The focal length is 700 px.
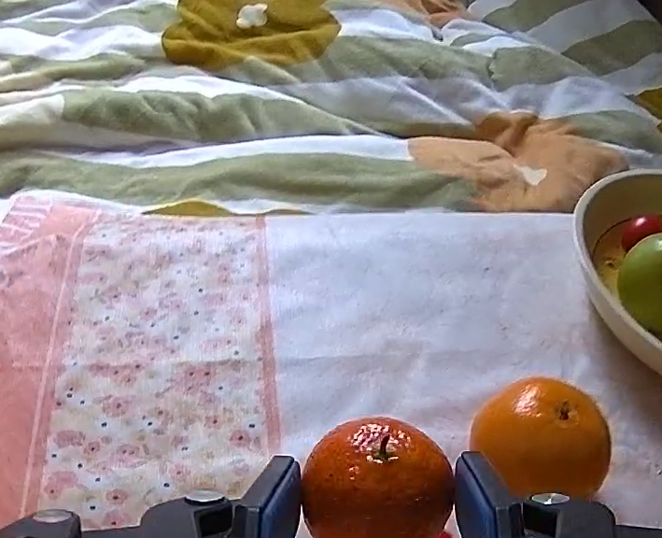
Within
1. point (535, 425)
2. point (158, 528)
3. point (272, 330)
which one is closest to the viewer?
point (158, 528)

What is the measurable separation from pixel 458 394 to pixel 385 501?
19.6 centimetres

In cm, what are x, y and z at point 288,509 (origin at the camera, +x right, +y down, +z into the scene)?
(-0.8, 4.6, 12.9)

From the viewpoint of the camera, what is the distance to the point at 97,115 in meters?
0.80

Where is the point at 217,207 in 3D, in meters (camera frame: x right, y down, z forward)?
(-0.118, -0.063, 0.713)

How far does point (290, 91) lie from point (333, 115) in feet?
0.23

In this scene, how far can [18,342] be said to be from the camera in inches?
13.08

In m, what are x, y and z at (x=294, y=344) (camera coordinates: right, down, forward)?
(-0.018, 0.037, 0.346)

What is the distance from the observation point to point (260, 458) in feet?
0.97

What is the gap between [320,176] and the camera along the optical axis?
2.424 ft

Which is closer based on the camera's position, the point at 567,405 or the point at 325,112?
the point at 567,405

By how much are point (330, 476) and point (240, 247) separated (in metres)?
0.26

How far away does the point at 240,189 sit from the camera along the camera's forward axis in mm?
735

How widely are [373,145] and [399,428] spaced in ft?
2.15

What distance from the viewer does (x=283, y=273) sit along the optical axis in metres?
0.39

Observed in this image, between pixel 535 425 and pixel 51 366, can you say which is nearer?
pixel 535 425

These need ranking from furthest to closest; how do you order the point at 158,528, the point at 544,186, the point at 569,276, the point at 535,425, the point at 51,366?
the point at 544,186 > the point at 569,276 > the point at 51,366 > the point at 535,425 > the point at 158,528

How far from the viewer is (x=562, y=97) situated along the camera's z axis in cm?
88.5

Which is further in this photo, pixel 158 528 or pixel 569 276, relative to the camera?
pixel 569 276

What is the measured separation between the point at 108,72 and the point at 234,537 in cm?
89.8

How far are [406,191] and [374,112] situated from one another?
168 mm

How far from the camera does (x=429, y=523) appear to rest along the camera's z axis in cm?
14.1

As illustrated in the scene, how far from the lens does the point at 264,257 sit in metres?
0.39
